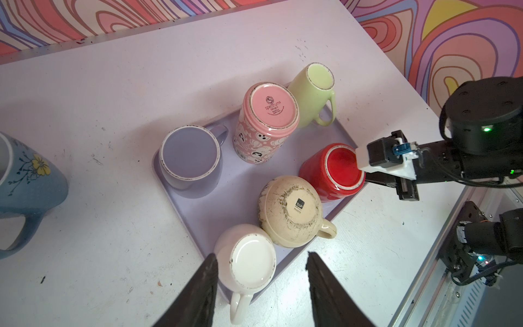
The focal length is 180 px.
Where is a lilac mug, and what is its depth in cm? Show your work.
Pixel: (189, 153)
Endpoints: (159, 154), (222, 164)
Apparent size = sqrt((222 - 159)^2 + (164 - 154)^2) = 64 px
Physical size: about 7.8 cm
Distance from the camera = focal length * physical size / apparent size = 180 * 7.8 / 64 = 21.9 cm
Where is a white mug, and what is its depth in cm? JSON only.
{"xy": [244, 248], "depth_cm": 20.3}
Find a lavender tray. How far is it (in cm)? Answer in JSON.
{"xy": [207, 215], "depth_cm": 29.8}
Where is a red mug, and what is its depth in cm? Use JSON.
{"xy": [331, 172], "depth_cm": 28.6}
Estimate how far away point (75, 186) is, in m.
0.266
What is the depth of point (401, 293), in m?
0.349
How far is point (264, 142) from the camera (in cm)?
26.8
